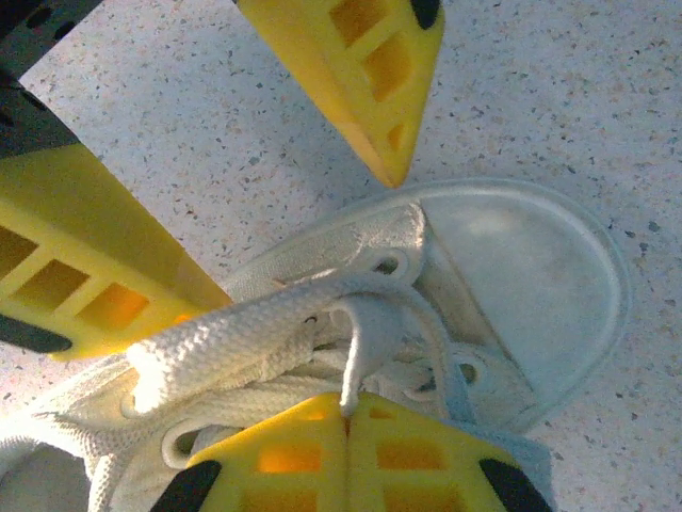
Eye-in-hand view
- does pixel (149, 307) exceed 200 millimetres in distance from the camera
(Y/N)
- N
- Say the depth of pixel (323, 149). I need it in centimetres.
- Its depth is about 19.3 centimetres.
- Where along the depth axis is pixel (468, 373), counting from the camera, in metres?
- That's 0.119 metres.
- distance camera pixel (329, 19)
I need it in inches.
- It's roughly 2.8 inches from the lens.
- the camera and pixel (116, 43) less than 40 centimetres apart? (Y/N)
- Y
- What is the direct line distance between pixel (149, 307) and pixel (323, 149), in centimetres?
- Straight line: 12.6 centimetres.
